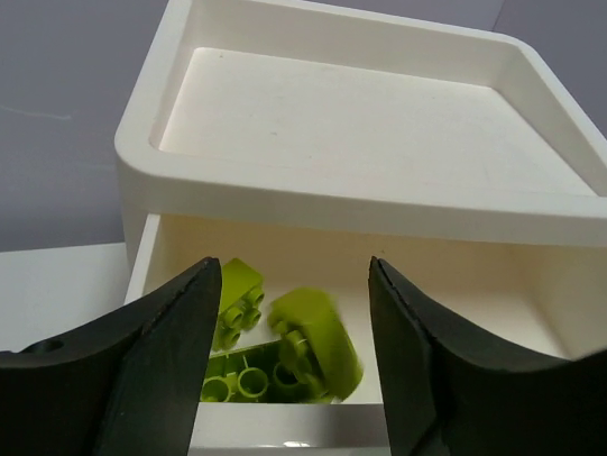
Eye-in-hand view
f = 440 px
Can you tell how far the blurred yellow-green lego at <319, 354> is from the camera, in inches?
Answer:
7.4
Let me know the depth of the tall white bin at <379, 208>. Give it in inches.
Answer:
7.6
How far into the scene is point <157, 389>, counting from the camera, in inches?
Answer:
3.6
please estimate depth for the low tray at <290, 427>
Give it in inches.
Answer:
5.2
Depth comparison between point <35, 206> and point <486, 42>: which is farther?
Answer:
point <35, 206>
More than 18 inches between the camera and point <573, 203>? (Y/N)
Answer:
N.
Can you see whether point <356, 162> or point <26, 16> is farther from the camera?
Answer:
point <26, 16>
Compute the depth of point <46, 311> in camera coordinates. Give it in inches.
Answer:
16.0
